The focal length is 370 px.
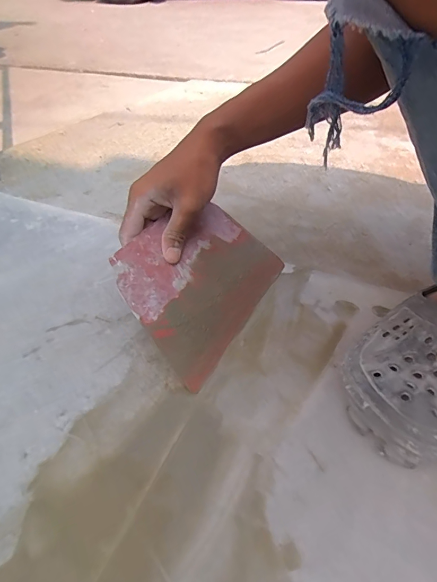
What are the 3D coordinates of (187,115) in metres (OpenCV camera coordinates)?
(-0.088, -0.497, 1.050)

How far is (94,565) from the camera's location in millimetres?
253

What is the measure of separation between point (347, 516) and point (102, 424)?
0.692 feet

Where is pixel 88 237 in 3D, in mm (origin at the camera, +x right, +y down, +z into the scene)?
(-192, -79, 548)

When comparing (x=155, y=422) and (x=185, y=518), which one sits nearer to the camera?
(x=185, y=518)

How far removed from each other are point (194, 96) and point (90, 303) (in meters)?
1.014

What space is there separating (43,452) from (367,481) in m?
0.263

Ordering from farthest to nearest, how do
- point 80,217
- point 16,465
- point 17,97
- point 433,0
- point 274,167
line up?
point 17,97, point 274,167, point 80,217, point 16,465, point 433,0

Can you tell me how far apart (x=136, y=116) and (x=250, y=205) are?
62.1cm

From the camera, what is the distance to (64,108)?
4.092 feet

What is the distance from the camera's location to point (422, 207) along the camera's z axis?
0.600m

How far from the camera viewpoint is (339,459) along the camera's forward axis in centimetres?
29.9

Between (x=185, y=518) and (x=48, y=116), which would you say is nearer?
(x=185, y=518)

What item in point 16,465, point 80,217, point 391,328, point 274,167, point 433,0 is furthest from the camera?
point 274,167

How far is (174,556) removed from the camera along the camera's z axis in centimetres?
25.5

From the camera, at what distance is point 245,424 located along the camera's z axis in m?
0.325

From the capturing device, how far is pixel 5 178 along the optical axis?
705mm

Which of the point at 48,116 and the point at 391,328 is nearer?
the point at 391,328

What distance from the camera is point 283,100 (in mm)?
364

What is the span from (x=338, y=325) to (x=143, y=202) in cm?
24.1

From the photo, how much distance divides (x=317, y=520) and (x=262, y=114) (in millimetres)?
354

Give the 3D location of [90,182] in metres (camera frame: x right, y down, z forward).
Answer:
(-0.240, -0.203, 0.694)

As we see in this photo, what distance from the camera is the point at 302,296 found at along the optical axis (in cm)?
43.7
